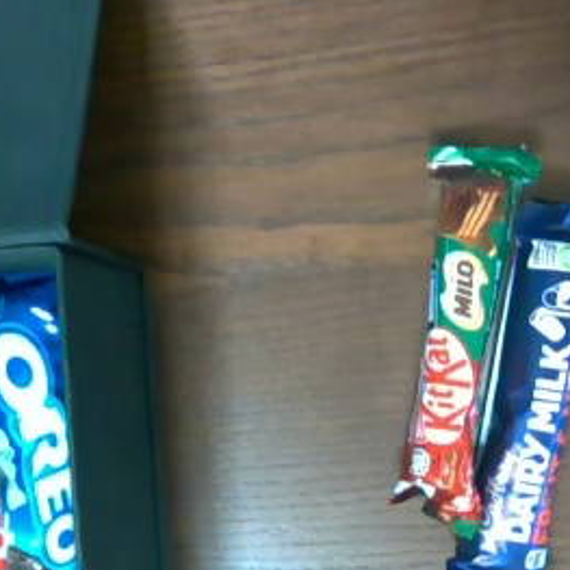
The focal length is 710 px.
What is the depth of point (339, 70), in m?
0.28
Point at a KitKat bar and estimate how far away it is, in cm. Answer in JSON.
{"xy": [486, 176], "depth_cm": 24.9}
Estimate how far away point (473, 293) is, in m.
0.25
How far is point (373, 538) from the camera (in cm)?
28.6
